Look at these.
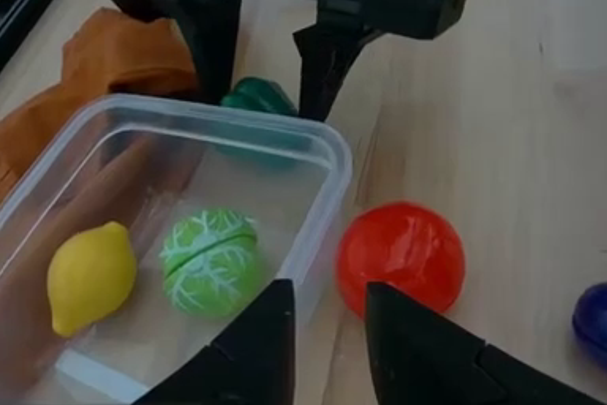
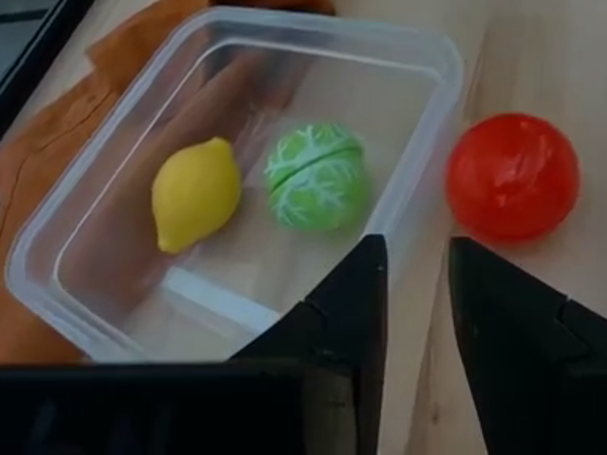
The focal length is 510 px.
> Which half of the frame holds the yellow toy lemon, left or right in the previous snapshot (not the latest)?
Left
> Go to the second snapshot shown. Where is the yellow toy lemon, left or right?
Left
